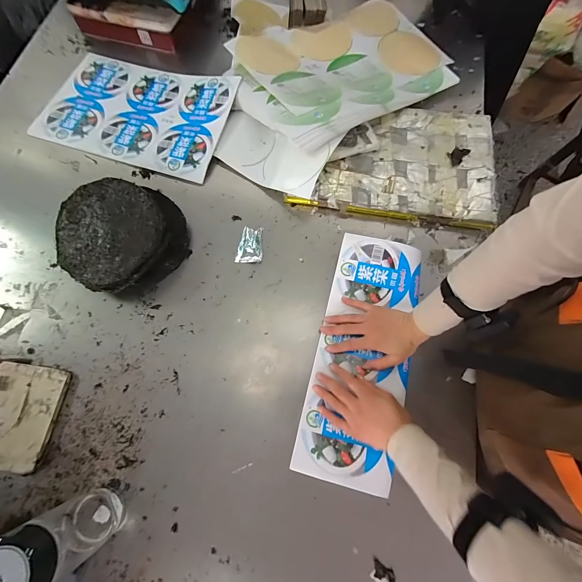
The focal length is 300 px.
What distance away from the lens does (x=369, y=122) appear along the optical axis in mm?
671

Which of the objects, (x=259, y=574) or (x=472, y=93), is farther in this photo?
(x=472, y=93)

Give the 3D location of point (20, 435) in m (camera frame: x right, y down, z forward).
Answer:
(-0.439, 0.233, 0.482)

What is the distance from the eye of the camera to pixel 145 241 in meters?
0.540

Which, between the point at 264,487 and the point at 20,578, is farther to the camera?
the point at 264,487

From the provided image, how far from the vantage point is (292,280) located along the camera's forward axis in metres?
0.597

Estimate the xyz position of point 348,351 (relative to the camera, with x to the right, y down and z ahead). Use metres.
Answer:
(0.103, 0.108, 0.529)

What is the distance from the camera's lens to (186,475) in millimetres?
481

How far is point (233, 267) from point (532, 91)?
1.857m

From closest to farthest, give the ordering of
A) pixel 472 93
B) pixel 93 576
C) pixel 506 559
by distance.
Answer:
pixel 506 559
pixel 93 576
pixel 472 93

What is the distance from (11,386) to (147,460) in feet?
0.874

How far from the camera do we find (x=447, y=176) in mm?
645

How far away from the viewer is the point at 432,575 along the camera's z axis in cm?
45.3

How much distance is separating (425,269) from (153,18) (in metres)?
0.888

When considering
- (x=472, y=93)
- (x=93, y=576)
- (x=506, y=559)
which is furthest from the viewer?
(x=472, y=93)

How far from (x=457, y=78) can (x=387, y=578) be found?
105.3cm

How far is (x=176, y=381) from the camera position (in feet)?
1.736

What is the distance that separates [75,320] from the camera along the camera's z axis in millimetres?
557

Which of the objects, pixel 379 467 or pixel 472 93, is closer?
pixel 379 467

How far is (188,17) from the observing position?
78.4 centimetres

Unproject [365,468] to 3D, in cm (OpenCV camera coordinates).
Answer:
(11.4, 27.1, 45.4)

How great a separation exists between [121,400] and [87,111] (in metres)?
0.672

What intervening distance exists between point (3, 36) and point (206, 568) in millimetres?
2201
